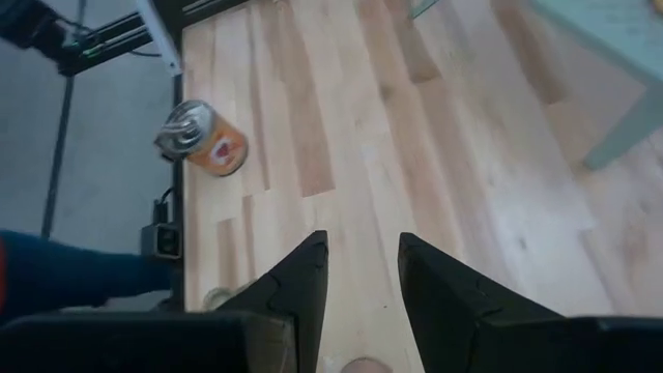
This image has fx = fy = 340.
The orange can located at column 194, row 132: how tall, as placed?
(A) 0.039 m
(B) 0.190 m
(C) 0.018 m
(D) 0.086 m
D
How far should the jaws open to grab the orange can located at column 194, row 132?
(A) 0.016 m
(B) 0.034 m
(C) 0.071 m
C
